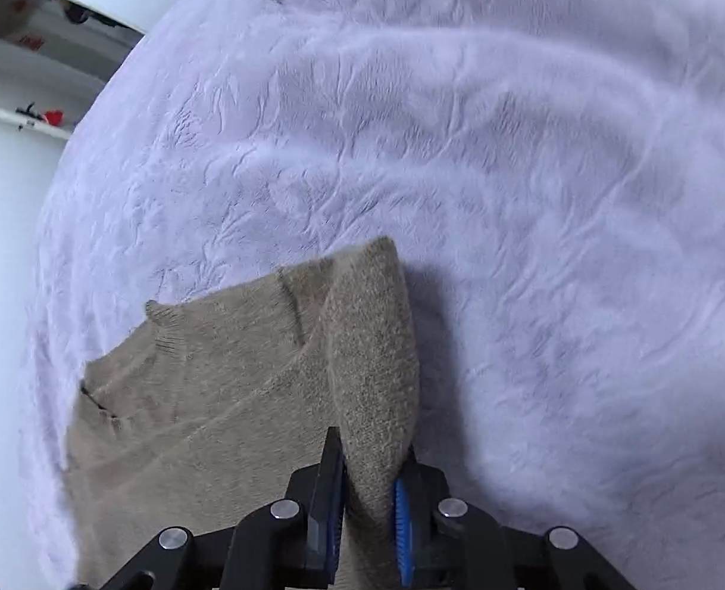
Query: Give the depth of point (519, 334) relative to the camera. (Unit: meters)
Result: Roughly 0.100 m
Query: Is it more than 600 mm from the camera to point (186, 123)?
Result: Nope
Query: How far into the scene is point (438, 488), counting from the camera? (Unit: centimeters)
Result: Roughly 8.1 cm
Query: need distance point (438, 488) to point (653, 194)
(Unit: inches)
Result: Roughly 4.3 in
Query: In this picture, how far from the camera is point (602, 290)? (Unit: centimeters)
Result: Roughly 9.0 cm
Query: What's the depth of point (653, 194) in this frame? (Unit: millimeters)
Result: Roughly 85 mm
